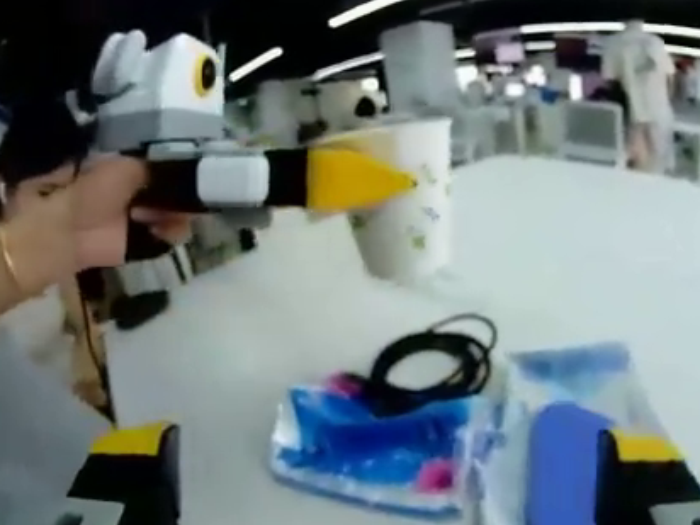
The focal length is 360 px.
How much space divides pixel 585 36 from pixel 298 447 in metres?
3.554

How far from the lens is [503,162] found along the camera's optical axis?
97.4 cm

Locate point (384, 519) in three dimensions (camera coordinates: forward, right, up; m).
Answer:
(0.179, 0.018, -0.156)

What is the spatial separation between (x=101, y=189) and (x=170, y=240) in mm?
60

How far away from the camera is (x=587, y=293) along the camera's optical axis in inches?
13.33

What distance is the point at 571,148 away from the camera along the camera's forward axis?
1.988 metres

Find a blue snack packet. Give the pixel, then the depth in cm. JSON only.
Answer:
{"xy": [366, 445], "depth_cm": 22.3}

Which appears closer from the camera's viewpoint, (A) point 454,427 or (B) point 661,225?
(A) point 454,427

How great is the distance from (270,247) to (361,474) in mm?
505

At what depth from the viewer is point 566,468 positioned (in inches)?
6.46

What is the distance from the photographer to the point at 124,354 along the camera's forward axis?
408 millimetres

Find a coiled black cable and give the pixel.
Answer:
(425, 359)

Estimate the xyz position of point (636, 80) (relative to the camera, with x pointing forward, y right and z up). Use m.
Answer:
(1.585, 1.843, 1.239)

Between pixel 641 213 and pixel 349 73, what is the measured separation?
534.7 centimetres

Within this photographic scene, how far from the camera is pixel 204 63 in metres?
0.174

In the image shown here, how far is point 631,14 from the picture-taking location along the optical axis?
2.921 metres

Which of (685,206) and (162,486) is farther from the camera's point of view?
(685,206)

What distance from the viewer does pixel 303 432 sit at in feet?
0.772

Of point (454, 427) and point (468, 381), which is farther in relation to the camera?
point (468, 381)
